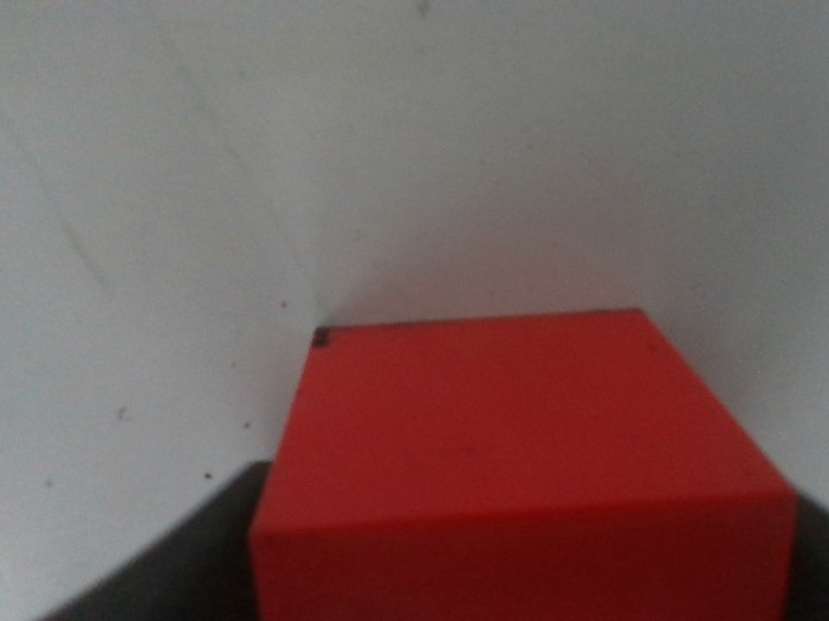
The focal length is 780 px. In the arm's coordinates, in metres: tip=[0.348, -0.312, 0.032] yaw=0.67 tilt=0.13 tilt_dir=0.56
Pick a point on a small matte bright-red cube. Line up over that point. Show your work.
Small matte bright-red cube: at (522, 476)
Where the gripper would land: (479, 452)
Offset right in the image ~ -0.001 m
Offset up in the image ~ 0.023 m, after correcting for the viewing angle (in raw pixels, the point is below the landing spot)
Image right, in the arm's axes = (cos(yaw), sin(yaw)) = (cos(0.67), sin(0.67)) = (0.784, 0.621)
Image up, in the arm's axes = (-sin(yaw), cos(yaw)) = (-0.621, 0.784)
Move = offset right * image right + offset up * image up = -0.001 * (0.784, 0.621) + 0.023 * (-0.621, 0.784) = (-0.015, 0.017) m
New position = tip + move = (0.348, -0.312) + (-0.015, 0.017) = (0.333, -0.295) m
Distance to move = sqrt((-0.015)**2 + 0.017**2) = 0.023 m
Already lined up (within 0.02 m)? 0.023 >= 0.02, so no
